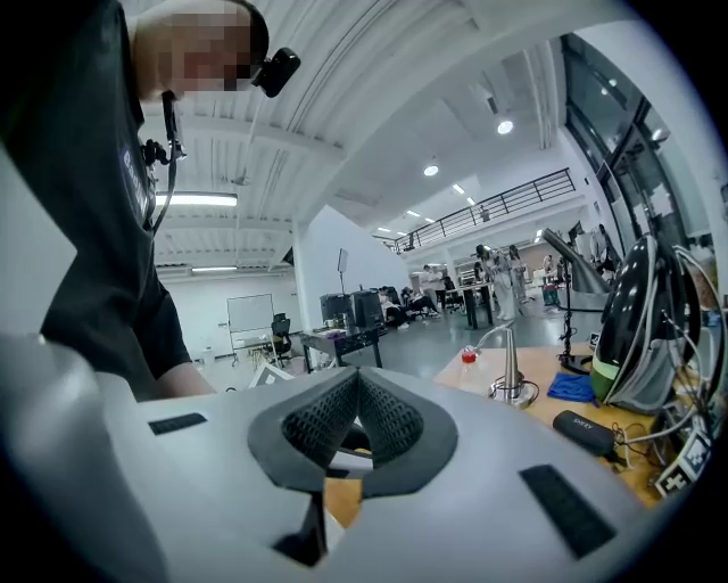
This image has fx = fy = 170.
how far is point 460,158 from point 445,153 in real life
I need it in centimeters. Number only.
60.3
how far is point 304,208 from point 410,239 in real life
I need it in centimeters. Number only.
368.4
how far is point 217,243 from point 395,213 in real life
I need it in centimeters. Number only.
496.6
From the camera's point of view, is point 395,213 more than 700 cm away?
no
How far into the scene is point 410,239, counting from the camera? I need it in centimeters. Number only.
532.8
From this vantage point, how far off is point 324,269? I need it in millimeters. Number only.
3221
